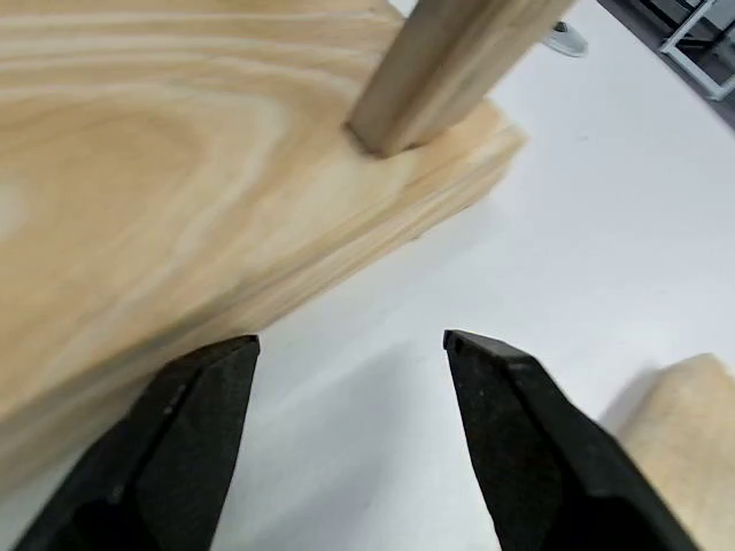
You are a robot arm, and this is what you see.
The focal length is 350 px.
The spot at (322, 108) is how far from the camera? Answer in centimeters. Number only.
12.2
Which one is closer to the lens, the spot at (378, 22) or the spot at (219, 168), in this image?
spot at (219, 168)
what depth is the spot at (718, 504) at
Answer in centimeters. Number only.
11.6
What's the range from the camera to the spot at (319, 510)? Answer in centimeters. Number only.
10.1
